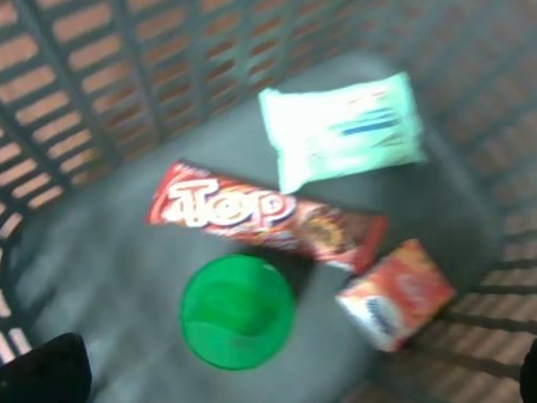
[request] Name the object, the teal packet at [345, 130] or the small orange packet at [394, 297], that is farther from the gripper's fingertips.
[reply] the teal packet
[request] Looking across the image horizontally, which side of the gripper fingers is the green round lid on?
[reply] left
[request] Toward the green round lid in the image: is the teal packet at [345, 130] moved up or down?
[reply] down
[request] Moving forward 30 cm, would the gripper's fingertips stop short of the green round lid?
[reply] no
